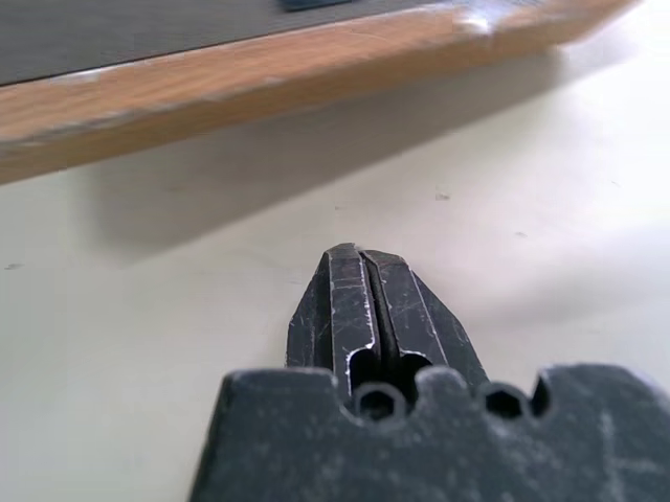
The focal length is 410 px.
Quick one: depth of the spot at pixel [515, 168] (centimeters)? about 12.5 cm
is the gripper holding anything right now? no, there's nothing visible between its black fingers.
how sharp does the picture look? it's a bit soft and grainy, with the wooden edge looking blurry.
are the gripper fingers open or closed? closed, or very nearly
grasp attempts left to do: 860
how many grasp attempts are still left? there are 860 grasp attempts left.
